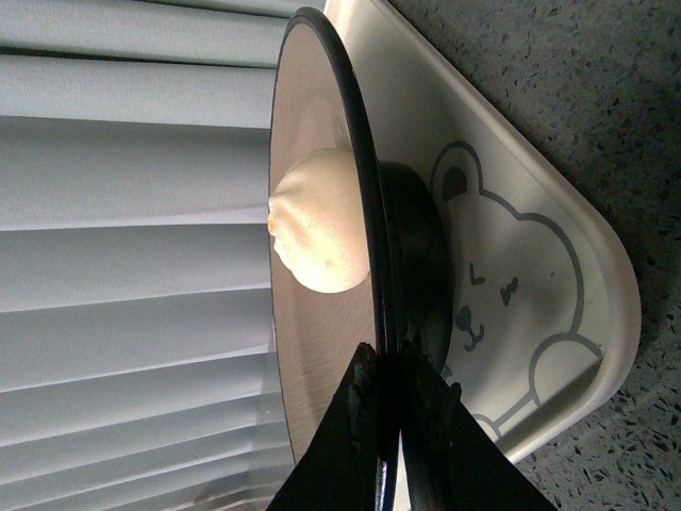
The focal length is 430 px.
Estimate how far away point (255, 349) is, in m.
0.625
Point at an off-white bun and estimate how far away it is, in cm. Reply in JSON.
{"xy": [315, 223], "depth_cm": 15.4}
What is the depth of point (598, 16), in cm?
10.5
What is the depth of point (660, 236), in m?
0.094
